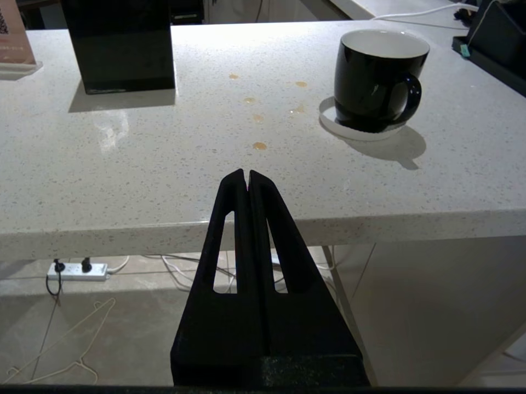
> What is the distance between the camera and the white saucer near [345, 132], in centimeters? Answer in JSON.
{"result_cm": 42.5}
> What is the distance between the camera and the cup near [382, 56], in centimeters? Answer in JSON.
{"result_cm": 37.8}
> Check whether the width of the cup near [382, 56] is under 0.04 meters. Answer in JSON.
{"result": false}
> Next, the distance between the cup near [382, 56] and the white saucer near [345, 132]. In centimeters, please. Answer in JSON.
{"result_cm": 8.9}
